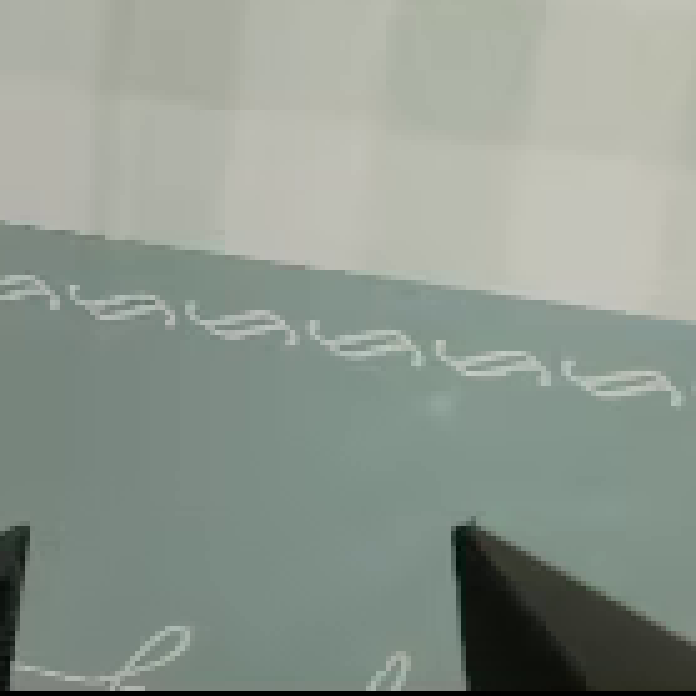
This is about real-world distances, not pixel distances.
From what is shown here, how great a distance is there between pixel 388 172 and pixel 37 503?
0.473 ft

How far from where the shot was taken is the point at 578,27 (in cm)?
31.3

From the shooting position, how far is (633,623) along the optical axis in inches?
6.20

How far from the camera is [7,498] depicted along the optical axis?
343 mm

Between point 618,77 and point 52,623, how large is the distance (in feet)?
0.750

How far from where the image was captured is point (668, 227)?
32.2 cm

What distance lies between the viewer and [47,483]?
0.341m

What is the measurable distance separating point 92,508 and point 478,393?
120 millimetres

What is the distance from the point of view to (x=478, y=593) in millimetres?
186

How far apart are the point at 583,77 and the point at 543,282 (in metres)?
0.056

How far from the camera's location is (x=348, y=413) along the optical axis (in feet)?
1.097

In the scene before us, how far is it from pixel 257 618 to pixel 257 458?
0.049 meters

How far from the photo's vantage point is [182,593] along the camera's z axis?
13.56 inches

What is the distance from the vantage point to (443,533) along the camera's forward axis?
0.339m

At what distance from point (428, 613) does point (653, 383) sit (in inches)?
3.65

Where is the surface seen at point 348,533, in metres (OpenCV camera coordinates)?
(0.000, 0.055, 0.340)

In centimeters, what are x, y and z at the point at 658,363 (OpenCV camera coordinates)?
(8.5, 0.4, 32.8)

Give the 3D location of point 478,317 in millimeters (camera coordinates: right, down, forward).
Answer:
(36, -8, 328)
